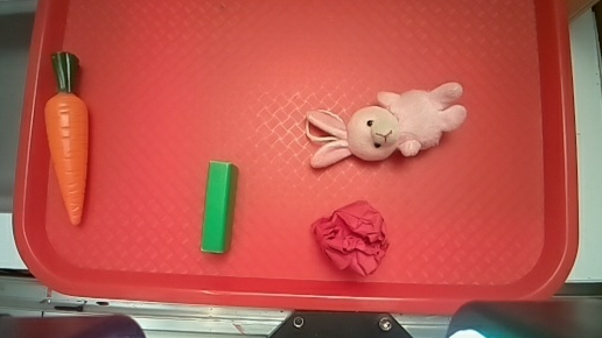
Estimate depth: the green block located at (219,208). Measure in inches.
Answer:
The depth is 10 in.
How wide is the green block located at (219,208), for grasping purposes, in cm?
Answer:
I'd say 2 cm.
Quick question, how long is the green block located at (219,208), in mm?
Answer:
Roughly 63 mm.
